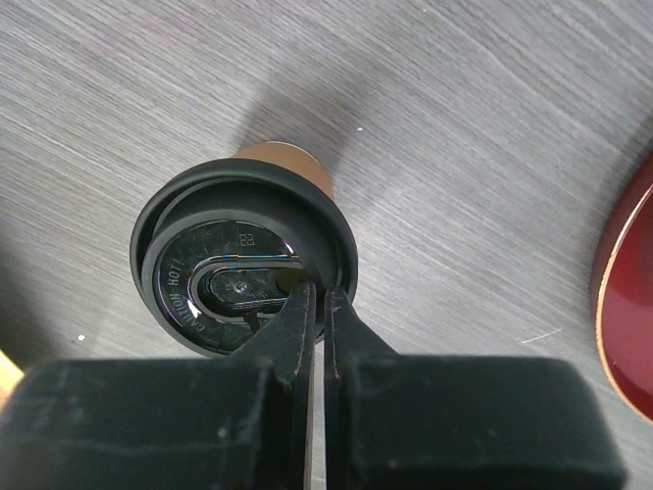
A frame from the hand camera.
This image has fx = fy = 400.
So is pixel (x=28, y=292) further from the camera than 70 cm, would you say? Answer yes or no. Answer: No
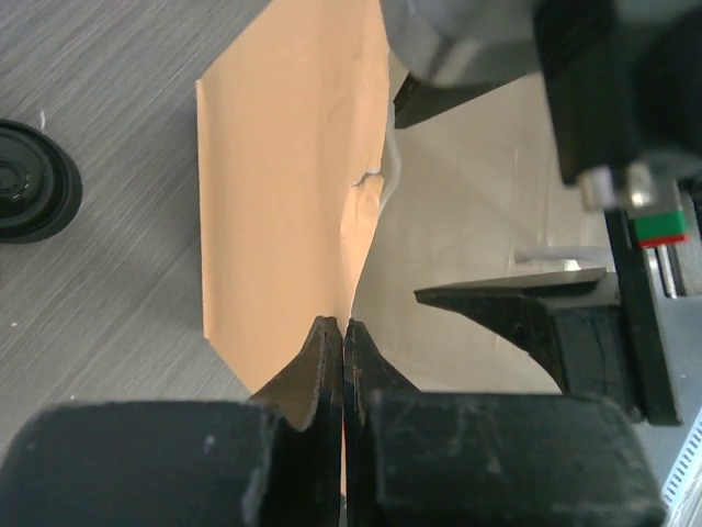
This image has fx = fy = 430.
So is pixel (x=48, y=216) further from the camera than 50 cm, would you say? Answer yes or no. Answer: No
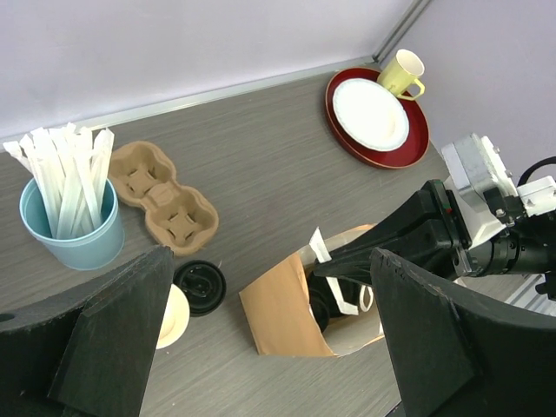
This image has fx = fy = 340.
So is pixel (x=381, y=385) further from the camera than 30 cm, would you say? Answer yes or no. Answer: Yes
